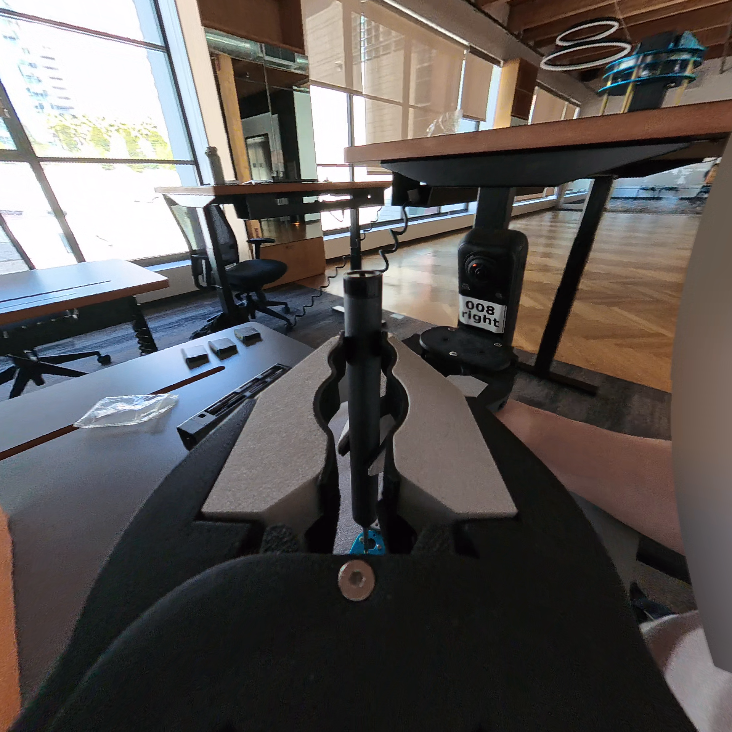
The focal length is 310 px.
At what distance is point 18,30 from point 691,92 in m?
8.262

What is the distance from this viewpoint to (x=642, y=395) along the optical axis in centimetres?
158.8

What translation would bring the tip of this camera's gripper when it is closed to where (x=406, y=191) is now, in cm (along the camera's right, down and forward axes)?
(11.5, -47.5, 71.1)

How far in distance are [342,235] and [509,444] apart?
15.097 feet

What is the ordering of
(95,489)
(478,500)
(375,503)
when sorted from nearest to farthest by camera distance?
(478,500) → (375,503) → (95,489)

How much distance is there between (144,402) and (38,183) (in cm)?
321.2

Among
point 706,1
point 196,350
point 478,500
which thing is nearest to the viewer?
point 478,500

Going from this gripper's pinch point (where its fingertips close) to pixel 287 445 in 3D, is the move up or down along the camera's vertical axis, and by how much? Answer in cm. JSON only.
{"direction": "down", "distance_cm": 3.5}

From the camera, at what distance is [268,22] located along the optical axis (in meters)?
2.783

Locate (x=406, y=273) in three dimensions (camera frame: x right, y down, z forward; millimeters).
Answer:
(497, -1127, 3758)

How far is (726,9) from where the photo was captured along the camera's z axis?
4393 mm

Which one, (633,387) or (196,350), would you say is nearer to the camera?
(196,350)

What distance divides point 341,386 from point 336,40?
465.2 cm

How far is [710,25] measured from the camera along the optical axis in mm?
4535

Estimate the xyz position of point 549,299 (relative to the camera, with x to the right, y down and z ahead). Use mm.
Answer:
(1725, -629, 2886)

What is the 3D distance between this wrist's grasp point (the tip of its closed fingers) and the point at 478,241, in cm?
11.8

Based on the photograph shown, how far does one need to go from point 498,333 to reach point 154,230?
375.2cm

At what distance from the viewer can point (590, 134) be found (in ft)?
1.478

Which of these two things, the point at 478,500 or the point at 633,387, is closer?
the point at 478,500

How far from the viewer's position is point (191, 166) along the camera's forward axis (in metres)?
3.025

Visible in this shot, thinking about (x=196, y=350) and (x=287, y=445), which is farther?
(x=196, y=350)

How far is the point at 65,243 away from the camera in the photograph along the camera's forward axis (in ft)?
8.473

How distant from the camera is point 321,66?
338.6cm

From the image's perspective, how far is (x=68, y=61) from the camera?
2259 millimetres

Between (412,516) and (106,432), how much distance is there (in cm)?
50.0

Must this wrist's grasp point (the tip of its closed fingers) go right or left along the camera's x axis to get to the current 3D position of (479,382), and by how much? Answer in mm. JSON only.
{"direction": "right", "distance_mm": 77}

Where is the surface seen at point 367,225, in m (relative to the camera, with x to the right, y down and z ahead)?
(0.027, -2.229, 4.859)
